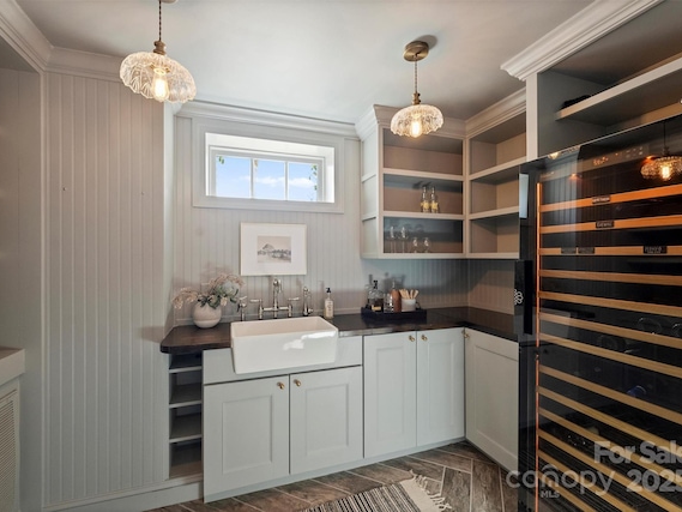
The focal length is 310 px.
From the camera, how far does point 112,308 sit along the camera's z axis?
1607 mm

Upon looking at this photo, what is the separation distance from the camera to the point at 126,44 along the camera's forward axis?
1.49 meters

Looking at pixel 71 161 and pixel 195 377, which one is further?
pixel 195 377

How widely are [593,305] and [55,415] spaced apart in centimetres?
253

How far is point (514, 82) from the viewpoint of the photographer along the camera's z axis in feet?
6.16

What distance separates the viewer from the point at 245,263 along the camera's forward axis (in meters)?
2.21

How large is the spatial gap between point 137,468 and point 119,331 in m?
0.75

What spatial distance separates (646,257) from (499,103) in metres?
1.50

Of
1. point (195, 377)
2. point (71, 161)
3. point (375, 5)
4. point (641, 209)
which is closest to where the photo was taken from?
point (641, 209)

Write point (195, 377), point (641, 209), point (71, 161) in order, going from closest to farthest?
point (641, 209) < point (71, 161) < point (195, 377)

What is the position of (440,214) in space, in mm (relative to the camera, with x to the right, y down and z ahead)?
(783, -332, 2441)

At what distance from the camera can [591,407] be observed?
123 cm

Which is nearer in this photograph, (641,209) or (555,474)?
(641,209)

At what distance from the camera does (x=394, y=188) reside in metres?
2.58

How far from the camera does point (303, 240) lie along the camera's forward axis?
2355 millimetres

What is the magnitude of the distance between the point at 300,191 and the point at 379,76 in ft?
3.38

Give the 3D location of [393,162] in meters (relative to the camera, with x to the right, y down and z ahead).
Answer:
(0.44, -0.78, 2.58)

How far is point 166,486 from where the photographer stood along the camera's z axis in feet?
5.45

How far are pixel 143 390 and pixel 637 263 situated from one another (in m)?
2.28

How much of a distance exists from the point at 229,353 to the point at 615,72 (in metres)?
2.53

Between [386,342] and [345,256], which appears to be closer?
[386,342]

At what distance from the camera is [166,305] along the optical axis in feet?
5.72

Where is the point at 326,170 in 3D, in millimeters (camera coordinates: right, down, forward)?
(-123, -704, 2531)
